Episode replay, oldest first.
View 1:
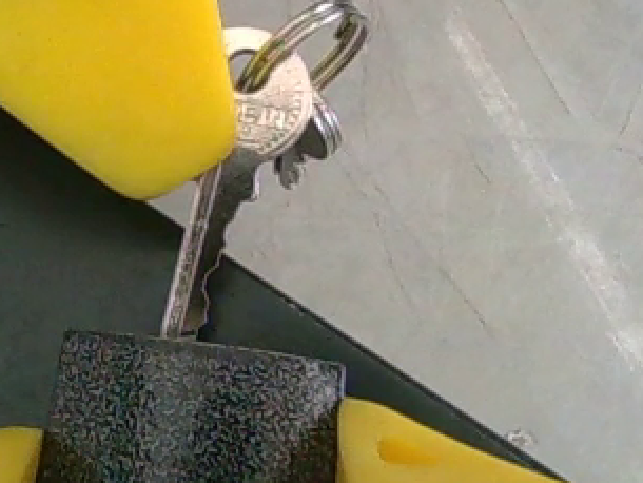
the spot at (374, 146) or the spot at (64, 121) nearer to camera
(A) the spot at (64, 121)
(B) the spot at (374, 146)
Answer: (A) the spot at (64, 121)
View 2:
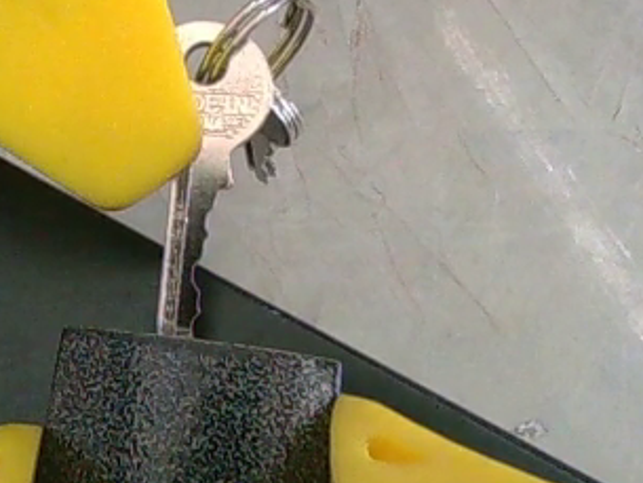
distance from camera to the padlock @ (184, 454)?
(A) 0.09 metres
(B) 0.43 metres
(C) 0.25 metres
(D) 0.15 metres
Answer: (A) 0.09 metres
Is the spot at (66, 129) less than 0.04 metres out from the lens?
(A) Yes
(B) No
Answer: (B) No
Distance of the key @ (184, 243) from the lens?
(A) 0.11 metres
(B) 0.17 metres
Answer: (A) 0.11 metres
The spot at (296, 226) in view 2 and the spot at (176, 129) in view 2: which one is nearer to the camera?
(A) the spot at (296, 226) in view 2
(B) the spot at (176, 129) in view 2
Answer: (B) the spot at (176, 129) in view 2
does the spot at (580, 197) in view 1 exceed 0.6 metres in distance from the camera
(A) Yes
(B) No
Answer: (B) No
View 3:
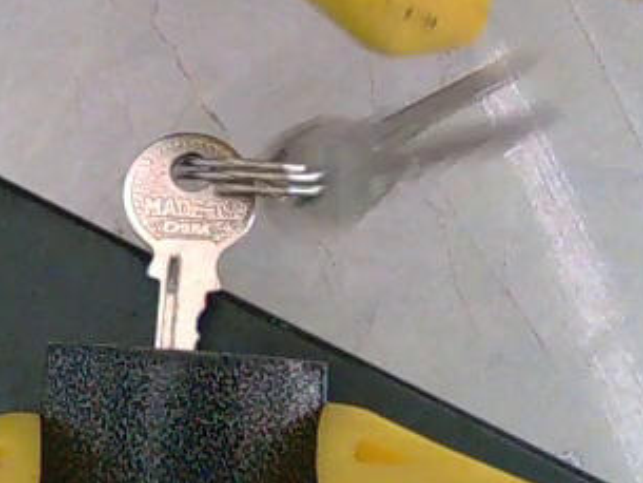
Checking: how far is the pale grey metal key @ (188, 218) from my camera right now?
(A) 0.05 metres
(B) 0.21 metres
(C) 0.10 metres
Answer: (C) 0.10 metres
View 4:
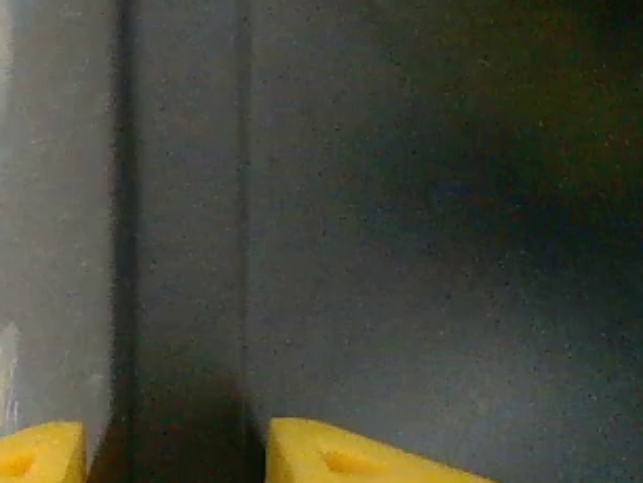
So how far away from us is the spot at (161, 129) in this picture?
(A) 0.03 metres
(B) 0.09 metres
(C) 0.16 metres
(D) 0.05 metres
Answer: (B) 0.09 metres
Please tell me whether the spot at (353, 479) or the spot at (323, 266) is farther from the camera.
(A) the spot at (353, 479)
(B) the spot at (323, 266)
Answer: (B) the spot at (323, 266)
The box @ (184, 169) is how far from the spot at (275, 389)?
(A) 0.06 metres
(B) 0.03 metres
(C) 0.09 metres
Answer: (B) 0.03 metres
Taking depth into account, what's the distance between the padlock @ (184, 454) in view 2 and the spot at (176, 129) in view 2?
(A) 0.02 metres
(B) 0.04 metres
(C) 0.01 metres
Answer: (B) 0.04 metres
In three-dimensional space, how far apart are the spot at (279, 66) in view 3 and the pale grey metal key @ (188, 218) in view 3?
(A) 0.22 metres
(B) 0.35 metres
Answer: (A) 0.22 metres
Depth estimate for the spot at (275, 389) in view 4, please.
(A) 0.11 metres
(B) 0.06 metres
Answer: (A) 0.11 metres
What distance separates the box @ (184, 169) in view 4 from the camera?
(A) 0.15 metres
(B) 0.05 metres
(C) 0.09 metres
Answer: (C) 0.09 metres
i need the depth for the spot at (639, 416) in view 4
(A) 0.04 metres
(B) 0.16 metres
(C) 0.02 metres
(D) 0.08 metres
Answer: (B) 0.16 metres
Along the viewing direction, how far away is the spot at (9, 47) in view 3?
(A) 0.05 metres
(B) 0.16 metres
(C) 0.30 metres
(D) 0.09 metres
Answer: (C) 0.30 metres
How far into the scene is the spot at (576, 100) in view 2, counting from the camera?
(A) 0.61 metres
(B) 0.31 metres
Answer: (B) 0.31 metres
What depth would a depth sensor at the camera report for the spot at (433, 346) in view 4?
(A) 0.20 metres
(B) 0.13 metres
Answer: (B) 0.13 metres
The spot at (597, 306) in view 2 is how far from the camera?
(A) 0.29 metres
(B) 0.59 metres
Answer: (A) 0.29 metres
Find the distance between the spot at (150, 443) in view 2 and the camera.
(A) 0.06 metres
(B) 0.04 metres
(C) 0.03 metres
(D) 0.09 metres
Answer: (D) 0.09 metres
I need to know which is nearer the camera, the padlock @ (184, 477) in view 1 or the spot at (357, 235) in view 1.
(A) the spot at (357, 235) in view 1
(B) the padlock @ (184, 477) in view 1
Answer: (B) the padlock @ (184, 477) in view 1
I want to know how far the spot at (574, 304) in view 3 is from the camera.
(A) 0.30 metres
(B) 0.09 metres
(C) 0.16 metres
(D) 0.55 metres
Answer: (A) 0.30 metres
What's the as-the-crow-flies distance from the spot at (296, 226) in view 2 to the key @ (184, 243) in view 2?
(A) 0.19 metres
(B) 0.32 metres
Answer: (A) 0.19 metres
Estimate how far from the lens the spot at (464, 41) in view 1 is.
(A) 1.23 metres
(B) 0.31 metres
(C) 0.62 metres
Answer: (B) 0.31 metres
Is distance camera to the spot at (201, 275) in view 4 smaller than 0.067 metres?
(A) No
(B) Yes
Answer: (A) No
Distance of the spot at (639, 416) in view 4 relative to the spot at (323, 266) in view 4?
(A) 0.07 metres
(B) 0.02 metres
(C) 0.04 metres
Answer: (A) 0.07 metres
